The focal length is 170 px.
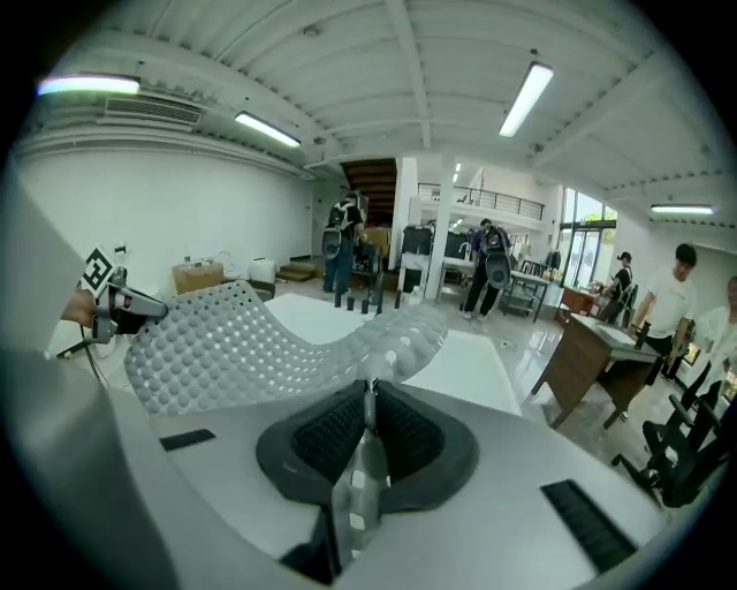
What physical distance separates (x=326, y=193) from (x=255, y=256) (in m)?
2.81

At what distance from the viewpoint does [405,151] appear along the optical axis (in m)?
2.47

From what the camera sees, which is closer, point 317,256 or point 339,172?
point 339,172

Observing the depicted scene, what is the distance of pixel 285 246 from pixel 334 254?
2.12 m

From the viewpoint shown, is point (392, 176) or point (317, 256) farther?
point (317, 256)

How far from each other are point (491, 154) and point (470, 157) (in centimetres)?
37.2

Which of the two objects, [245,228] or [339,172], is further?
[339,172]

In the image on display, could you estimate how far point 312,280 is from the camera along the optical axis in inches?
146.10

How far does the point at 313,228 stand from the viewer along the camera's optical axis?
15.556 ft

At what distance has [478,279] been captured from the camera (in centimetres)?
222.1

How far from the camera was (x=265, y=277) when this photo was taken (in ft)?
10.31

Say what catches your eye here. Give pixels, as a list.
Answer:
- mat (232, 340)

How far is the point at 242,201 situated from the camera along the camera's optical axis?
2544mm

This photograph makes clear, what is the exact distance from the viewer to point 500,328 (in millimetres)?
2172

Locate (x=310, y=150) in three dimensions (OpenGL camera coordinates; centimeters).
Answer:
(-120.3, 278.0, -262.4)

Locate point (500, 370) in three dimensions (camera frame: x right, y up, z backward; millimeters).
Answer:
(586, -346, -654)

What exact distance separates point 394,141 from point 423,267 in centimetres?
233.6

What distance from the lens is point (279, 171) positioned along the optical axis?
2995mm
